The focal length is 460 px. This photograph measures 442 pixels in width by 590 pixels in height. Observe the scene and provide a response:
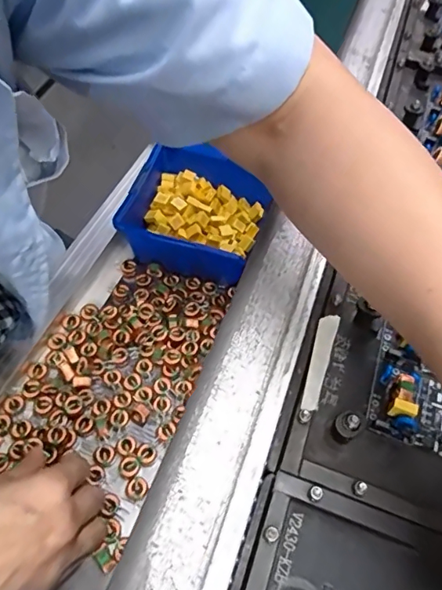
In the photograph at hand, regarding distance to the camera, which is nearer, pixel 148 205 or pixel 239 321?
pixel 239 321

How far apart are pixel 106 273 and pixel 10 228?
0.666 feet

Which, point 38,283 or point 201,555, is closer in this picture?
point 201,555

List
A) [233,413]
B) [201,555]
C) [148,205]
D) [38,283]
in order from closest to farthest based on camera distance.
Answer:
[201,555], [233,413], [38,283], [148,205]

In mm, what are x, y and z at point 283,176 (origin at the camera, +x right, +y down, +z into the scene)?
(32, -60, 236)

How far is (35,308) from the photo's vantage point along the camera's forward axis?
11.72 inches

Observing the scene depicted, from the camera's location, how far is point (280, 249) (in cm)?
31.3

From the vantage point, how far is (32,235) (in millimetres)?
238

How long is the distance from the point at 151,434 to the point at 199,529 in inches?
5.82

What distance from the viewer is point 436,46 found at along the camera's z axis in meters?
0.488

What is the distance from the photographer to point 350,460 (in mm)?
247

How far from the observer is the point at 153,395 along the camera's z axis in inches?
14.28

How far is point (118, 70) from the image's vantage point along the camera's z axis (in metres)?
0.211

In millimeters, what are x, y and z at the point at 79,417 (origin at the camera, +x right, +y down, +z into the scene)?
(-106, 92, 350)

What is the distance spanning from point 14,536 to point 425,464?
218 millimetres

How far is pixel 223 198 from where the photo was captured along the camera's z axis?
1.490 ft

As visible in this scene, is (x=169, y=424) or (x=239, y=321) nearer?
(x=239, y=321)

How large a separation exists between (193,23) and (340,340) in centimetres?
19.2

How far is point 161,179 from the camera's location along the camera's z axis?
1.479 feet

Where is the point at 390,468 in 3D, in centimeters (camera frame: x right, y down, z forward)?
(8.9, 9.1, 24.3)

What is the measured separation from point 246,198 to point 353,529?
1.035ft

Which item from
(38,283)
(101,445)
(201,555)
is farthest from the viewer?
(101,445)

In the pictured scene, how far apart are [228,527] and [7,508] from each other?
0.378 feet
